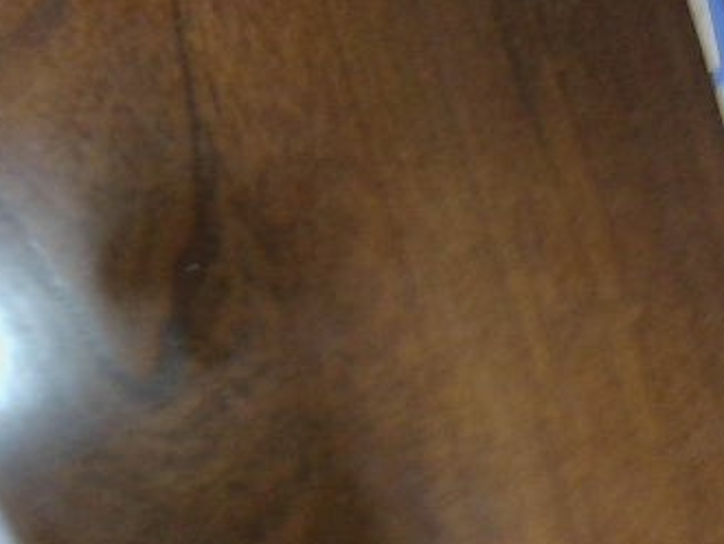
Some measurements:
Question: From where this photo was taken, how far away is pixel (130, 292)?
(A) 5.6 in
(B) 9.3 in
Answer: B

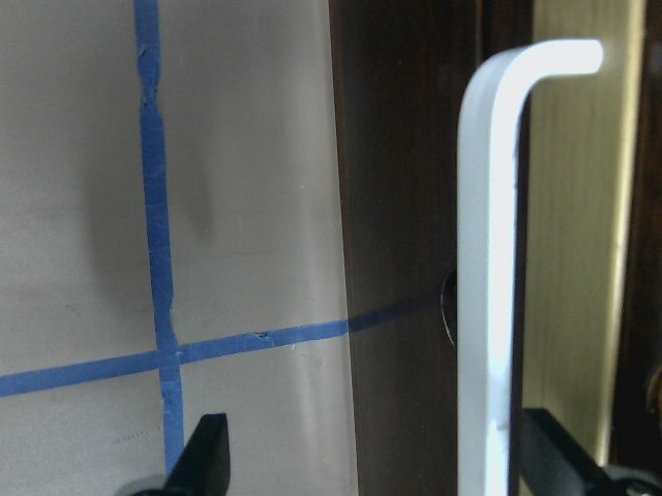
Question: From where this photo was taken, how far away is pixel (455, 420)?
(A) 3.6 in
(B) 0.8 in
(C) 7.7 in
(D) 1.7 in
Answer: C

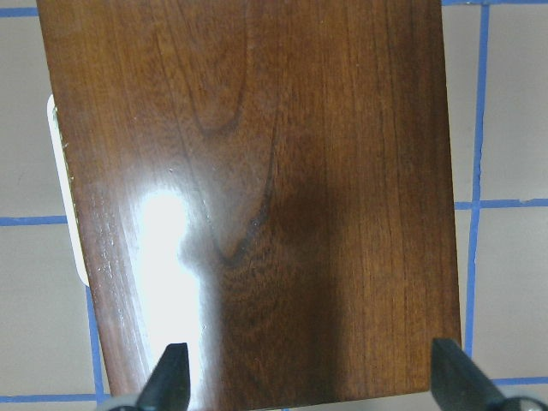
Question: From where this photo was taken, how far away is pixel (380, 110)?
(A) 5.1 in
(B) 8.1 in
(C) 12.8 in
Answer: B

